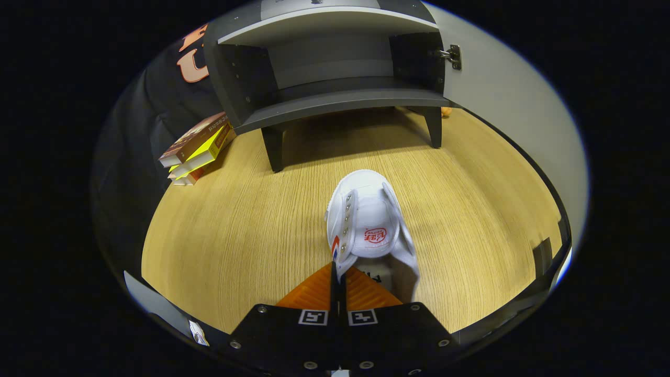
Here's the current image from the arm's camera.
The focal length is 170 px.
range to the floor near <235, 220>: 24.6 centimetres
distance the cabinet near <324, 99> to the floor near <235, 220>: 26.5 centimetres
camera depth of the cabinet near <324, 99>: 22.6 centimetres
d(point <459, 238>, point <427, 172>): 13.5 centimetres
